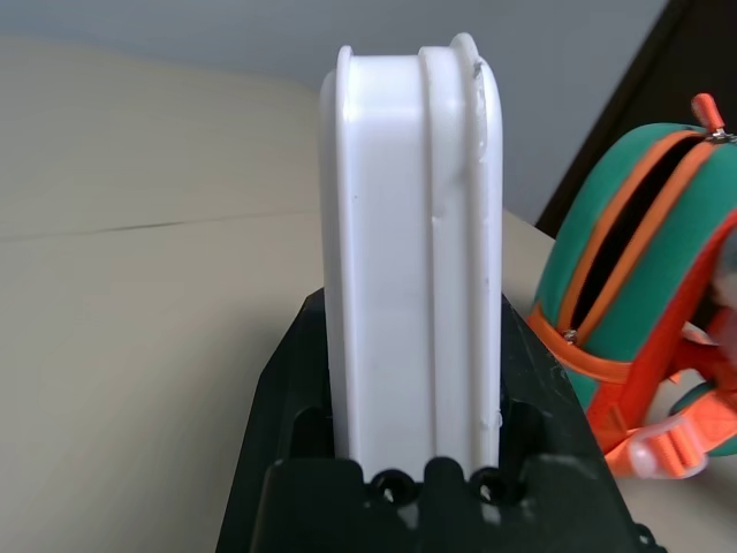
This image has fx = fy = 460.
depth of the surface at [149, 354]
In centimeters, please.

30.0

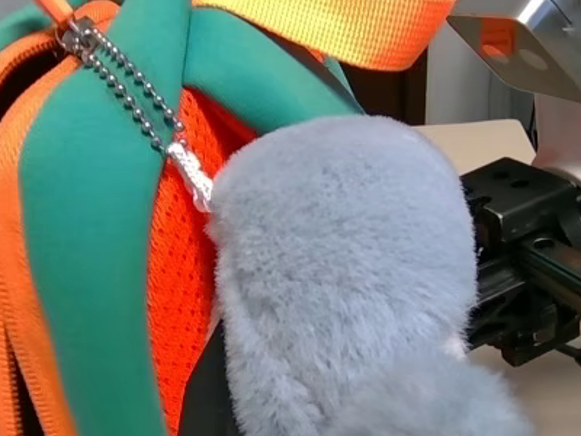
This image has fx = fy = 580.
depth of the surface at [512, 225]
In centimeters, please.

18.8

